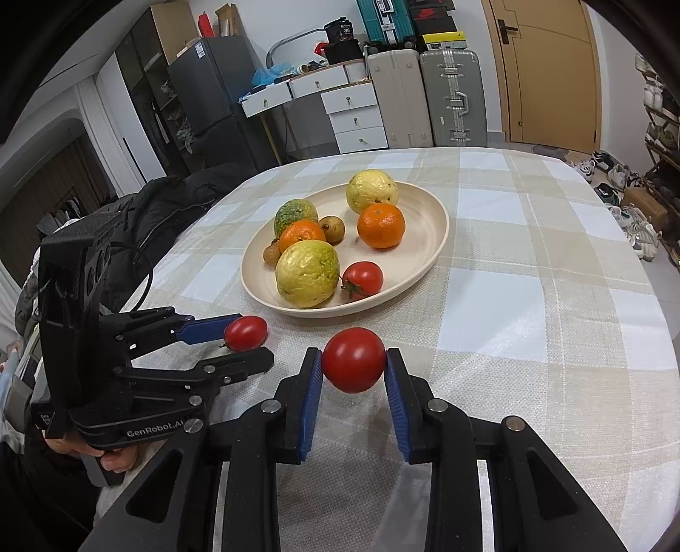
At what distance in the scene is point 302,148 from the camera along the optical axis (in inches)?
81.09

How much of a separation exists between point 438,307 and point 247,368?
0.14 meters

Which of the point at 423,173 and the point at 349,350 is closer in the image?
the point at 349,350

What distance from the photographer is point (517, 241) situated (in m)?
0.20

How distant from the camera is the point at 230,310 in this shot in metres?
0.24

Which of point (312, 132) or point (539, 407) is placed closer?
point (539, 407)

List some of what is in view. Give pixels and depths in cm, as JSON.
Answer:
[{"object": "round tomato", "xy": [352, 359], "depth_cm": 11.3}, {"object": "dark fridge", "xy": [208, 93], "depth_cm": 132.2}, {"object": "dark jacket", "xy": [171, 203], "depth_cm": 63.1}]

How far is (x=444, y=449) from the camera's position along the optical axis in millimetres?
57

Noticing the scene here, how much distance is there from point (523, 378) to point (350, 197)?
0.720ft

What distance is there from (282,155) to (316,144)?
0.31 metres

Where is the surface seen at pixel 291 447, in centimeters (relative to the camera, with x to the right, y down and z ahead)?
(-1.7, 4.3, 6.3)

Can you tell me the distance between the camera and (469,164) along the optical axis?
1.091 ft

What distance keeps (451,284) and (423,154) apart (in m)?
0.31

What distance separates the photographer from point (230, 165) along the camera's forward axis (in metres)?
0.86

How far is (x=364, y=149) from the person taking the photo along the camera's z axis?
1566mm

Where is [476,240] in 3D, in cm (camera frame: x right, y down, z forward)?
(11.4, -4.9, 21.8)

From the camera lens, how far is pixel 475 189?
281mm

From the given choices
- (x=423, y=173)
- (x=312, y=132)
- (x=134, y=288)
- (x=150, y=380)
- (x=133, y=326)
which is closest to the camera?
(x=150, y=380)
